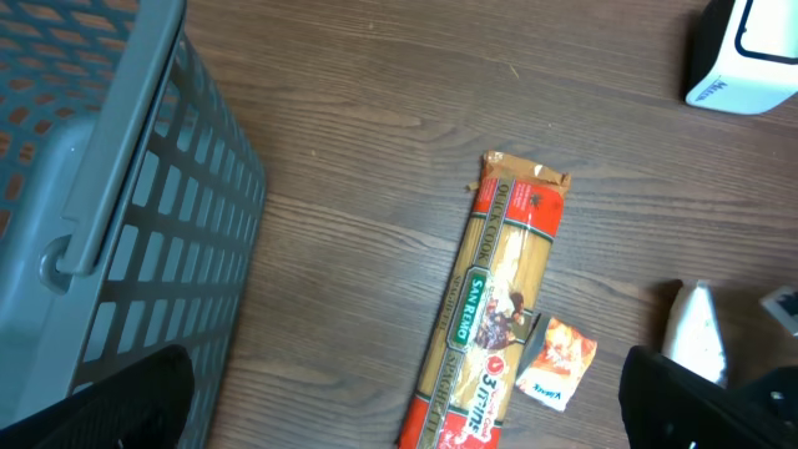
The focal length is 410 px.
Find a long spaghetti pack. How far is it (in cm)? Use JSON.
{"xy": [483, 326], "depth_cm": 37.1}
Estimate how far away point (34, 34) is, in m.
0.294
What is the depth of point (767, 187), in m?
0.433
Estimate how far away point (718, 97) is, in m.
0.425
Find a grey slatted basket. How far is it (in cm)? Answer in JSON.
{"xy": [134, 176], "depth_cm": 16.3}
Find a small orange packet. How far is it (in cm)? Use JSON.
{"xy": [557, 356], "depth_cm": 37.1}
